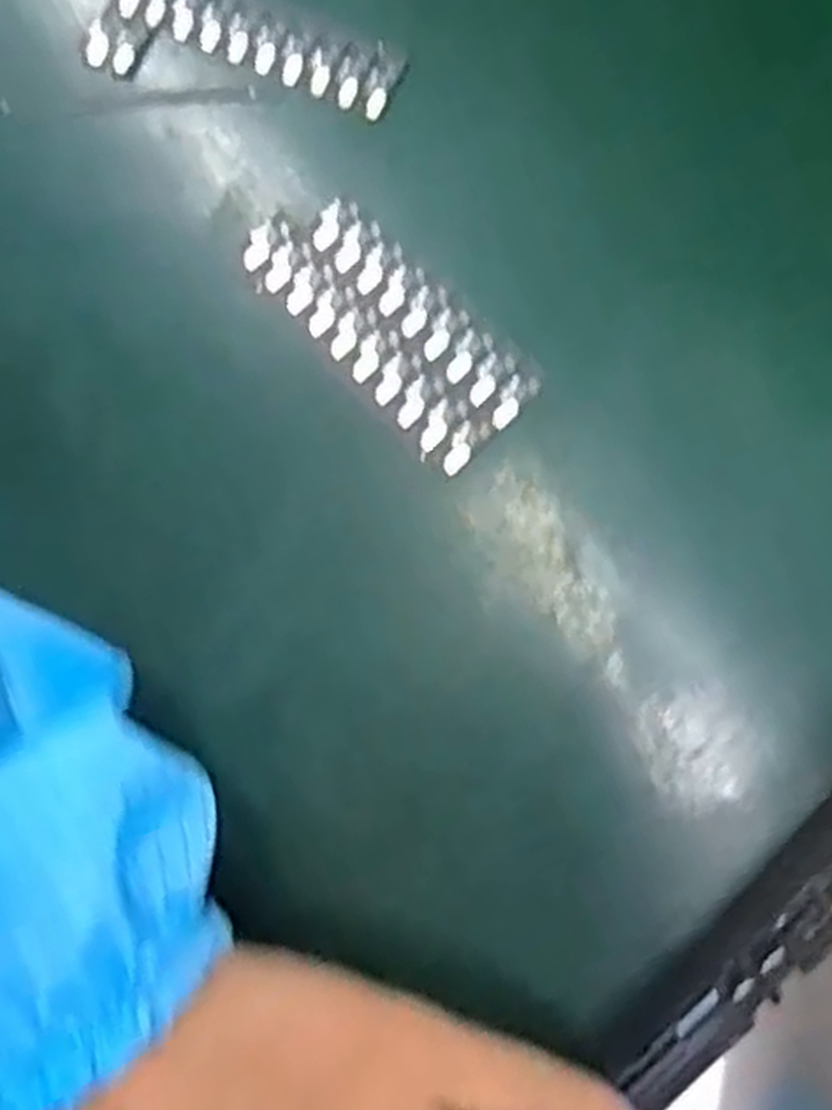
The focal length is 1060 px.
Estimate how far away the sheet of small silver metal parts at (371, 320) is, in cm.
32.2
